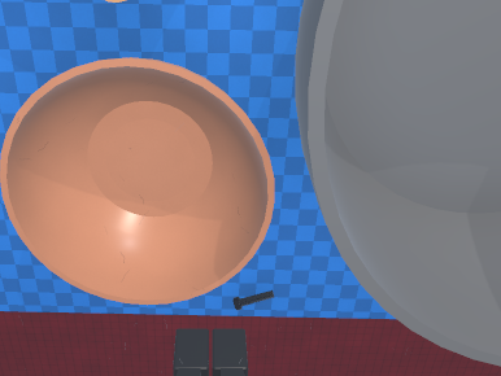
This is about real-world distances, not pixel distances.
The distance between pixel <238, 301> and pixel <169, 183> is 86 mm.
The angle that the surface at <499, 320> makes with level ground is 87 deg.
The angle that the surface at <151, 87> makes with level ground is 44 deg.
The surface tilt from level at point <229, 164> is 44 deg.
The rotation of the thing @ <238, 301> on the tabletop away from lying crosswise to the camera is 18 deg.
